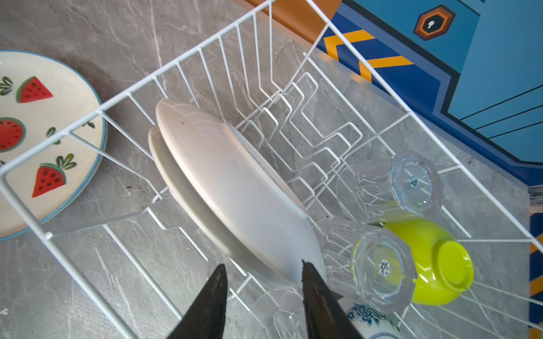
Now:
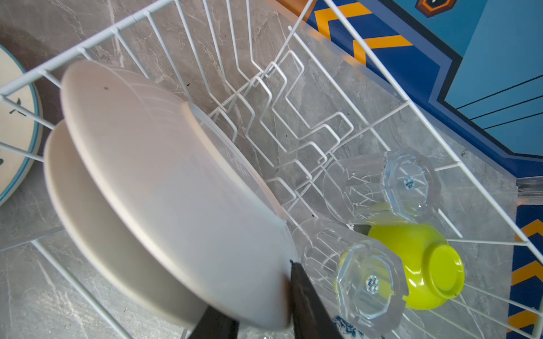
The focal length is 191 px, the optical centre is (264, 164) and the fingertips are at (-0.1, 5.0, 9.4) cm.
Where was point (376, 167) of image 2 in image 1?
[383, 168]
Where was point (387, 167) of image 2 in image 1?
[393, 168]
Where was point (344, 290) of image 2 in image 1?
[359, 270]
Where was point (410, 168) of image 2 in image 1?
[414, 170]
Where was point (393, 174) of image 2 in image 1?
[399, 173]
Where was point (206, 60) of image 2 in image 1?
[233, 82]
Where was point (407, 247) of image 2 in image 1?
[416, 244]
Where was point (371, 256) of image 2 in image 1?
[382, 243]
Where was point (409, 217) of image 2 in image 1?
[416, 211]
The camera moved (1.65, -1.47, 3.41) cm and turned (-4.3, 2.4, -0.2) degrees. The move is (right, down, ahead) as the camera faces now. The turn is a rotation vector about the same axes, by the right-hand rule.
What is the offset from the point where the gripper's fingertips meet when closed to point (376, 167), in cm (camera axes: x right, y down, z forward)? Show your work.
In image 1: (383, 168)
Lens distortion: small
With the camera's turn undone = (383, 168) rotated by (4.3, -2.4, 0.2) degrees = (372, 154)
Shift in y = 154 - 167 = -13 px
Pixels from centre = 154 - 164 = -10 px
Depth = (focal length × move down - pixels from centre × move ahead) / shift = (191 × (-1.47) - (-10) × 3.41) / (-13) = (-280.77 - (-34.1)) / (-13) = -246.67 / (-13) = 19.0 cm
Right of the camera = (x - centre x) × depth / focal length = (376 - 264) × 19.0 / 191 = 11.1 cm
Down from the camera = (y - centre y) × depth / focal length = (167 - 164) × 19.0 / 191 = 0.3 cm
From the fingertips = (right, down, depth) - fingertips = (11.1, 0.3, 19.0) - (-0.1, 5.0, 9.4) = (11.2, -4.7, 9.6) cm
Would closing now pinch that exact spot? no
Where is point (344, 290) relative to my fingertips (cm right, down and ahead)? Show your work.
In image 1: (359, 270)
Lens distortion: small
With the camera's turn undone = (359, 270) rotated by (4.3, -2.4, 0.2) degrees = (346, 250)
Shift in y = 250 - 290 = -40 px
Pixels from centre = 250 - 164 = 86 px
Depth = (focal length × move down - pixels from centre × move ahead) / shift = (191 × (-1.47) - 86 × 3.41) / (-40) = (-280.77 - 293.26) / (-40) = -574.03 / (-40) = 14.4 cm
Right of the camera ≈ 6.0 cm
Down from the camera ≈ 9.0 cm
From the fingertips = (right, down, depth) - fingertips = (6.0, 9.0, 14.4) - (-0.1, 5.0, 9.4) = (6.1, 4.0, 5.0) cm
Would closing now pinch that exact spot? no
